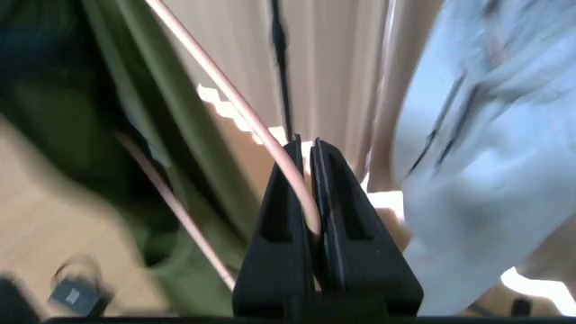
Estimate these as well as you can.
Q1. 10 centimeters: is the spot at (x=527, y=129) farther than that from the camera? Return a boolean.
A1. true

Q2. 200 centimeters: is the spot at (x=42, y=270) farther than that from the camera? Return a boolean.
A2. false

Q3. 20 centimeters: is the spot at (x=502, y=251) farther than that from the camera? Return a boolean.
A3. true

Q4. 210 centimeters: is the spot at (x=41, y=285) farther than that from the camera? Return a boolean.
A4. false

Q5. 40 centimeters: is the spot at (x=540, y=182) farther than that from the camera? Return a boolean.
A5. false

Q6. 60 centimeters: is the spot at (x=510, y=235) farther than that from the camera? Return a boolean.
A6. false

